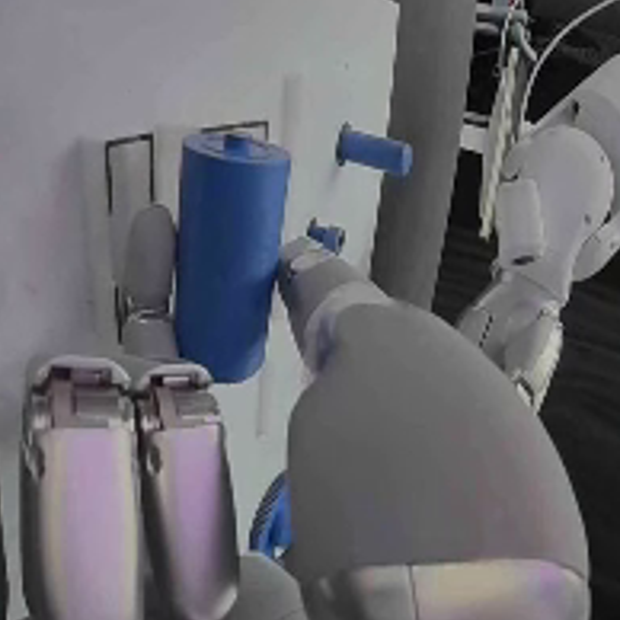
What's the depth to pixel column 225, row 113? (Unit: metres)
0.171 m or so.

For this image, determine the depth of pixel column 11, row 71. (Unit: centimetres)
The depth is 9.2 cm.

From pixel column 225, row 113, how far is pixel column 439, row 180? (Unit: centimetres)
Roughly 46.2 cm in a straight line.

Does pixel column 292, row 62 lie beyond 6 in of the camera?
yes

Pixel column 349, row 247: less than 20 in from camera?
yes

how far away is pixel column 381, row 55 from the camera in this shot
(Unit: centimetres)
Approximately 30.3 cm.

